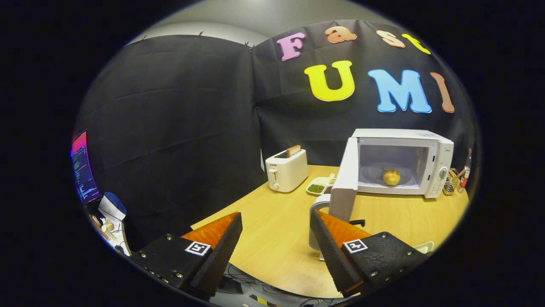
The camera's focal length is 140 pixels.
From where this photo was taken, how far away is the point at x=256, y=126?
97.5 cm.
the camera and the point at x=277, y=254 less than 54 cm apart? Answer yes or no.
Yes.
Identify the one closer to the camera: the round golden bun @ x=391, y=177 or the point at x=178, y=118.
The round golden bun @ x=391, y=177.
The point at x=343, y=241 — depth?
7.7 cm.
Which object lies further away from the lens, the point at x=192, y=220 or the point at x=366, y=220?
The point at x=192, y=220.
